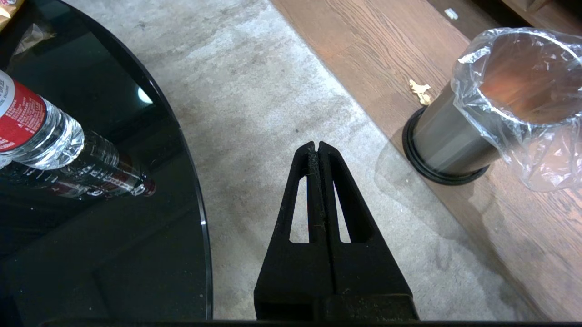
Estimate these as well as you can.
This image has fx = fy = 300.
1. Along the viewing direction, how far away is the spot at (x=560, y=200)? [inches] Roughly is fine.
~29 inches
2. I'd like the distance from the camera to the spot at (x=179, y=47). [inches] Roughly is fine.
~36 inches
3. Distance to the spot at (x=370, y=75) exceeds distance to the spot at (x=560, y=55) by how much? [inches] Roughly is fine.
~14 inches
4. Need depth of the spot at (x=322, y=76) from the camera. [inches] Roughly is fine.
~34 inches
